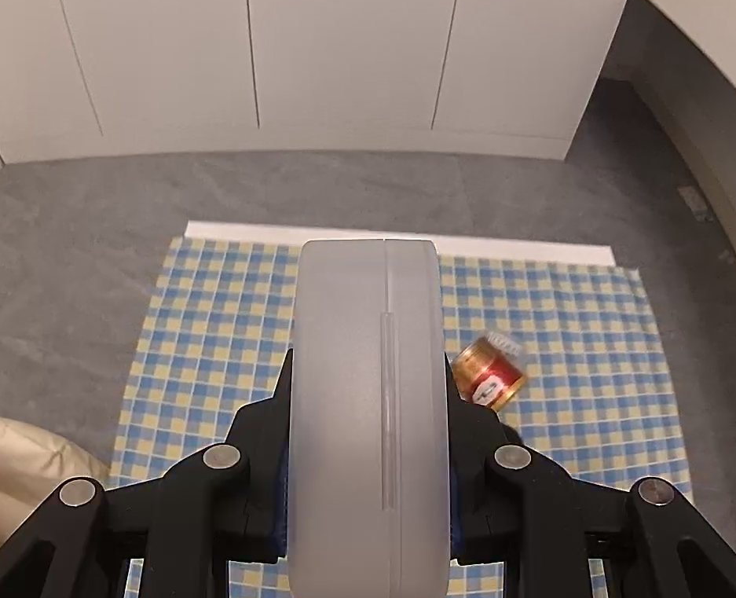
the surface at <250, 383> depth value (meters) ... 0.461
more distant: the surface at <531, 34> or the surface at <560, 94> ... surface at <560, 94>
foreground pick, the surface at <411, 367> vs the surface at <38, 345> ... surface at <411, 367>
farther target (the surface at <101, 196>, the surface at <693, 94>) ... surface at <693, 94>
